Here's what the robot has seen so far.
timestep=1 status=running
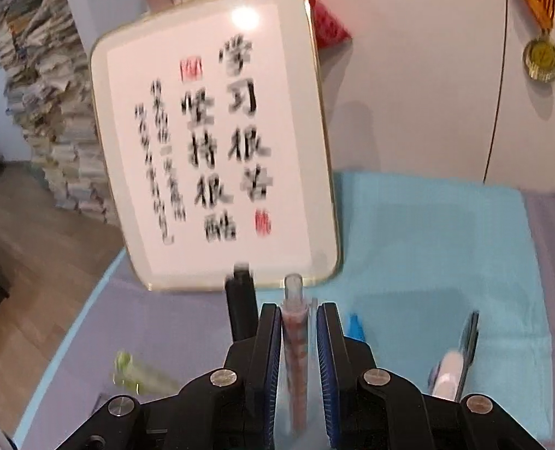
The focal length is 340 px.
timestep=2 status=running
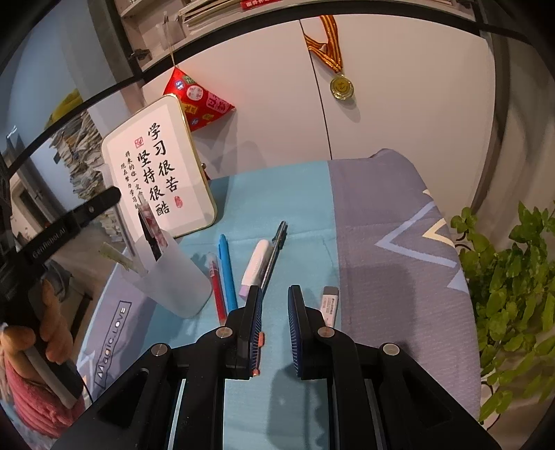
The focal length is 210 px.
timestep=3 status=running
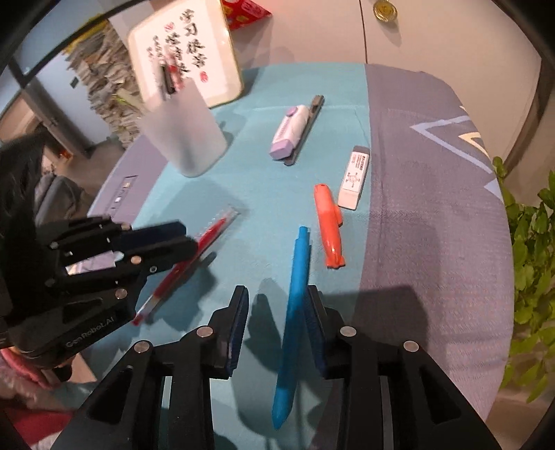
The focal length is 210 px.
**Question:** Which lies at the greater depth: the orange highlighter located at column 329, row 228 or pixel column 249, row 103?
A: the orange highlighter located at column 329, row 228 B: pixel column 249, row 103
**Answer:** B: pixel column 249, row 103

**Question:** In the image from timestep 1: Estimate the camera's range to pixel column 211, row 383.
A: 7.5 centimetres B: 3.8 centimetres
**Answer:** A: 7.5 centimetres

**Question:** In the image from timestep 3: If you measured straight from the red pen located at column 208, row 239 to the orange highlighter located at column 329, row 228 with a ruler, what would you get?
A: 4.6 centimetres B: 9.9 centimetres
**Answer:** B: 9.9 centimetres

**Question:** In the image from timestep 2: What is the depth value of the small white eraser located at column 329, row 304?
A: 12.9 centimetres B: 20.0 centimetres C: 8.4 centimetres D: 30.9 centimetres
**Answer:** B: 20.0 centimetres

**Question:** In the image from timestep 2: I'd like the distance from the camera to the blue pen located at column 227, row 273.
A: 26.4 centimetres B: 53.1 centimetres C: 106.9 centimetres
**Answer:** A: 26.4 centimetres

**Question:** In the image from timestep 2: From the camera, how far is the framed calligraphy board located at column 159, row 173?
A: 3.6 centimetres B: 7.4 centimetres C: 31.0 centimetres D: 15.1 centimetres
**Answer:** C: 31.0 centimetres

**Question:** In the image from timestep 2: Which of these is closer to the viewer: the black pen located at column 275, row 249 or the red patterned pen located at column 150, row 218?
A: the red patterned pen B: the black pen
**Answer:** A: the red patterned pen

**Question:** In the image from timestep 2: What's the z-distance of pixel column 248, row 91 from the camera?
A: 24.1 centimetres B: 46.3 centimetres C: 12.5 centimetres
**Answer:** B: 46.3 centimetres

